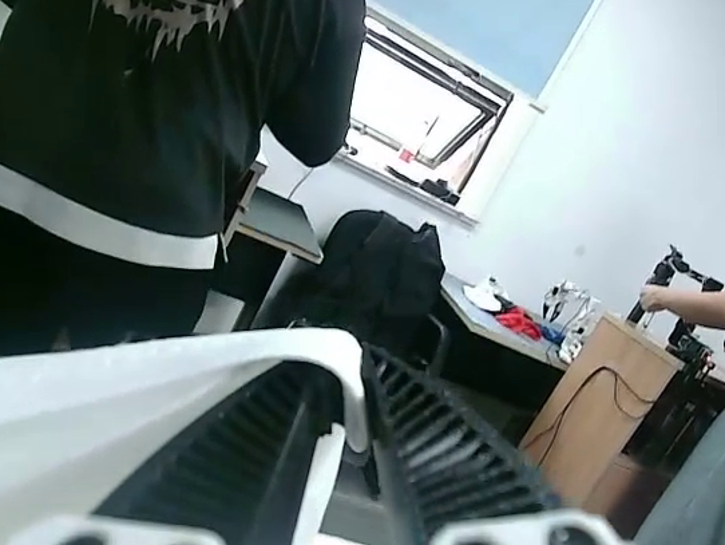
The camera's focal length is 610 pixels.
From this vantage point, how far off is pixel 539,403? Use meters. The depth is 2.25 meters.
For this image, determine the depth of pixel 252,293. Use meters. Pixel 252,293 sits about 1.90 meters away.
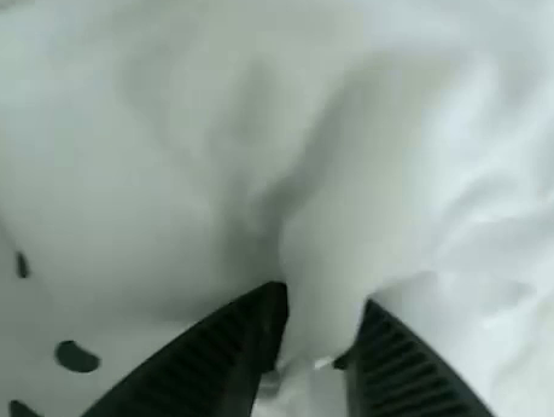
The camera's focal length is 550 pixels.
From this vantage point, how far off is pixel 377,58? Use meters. The depth is 0.13 meters.
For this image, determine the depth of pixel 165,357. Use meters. Pixel 165,357 sits about 0.11 meters away.
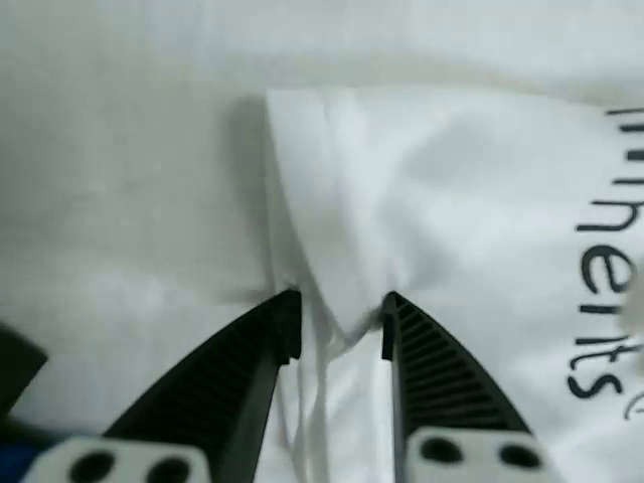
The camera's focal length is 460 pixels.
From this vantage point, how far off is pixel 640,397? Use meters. The depth is 0.15 meters.
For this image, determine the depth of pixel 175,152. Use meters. Pixel 175,152 sits about 0.11 meters away.
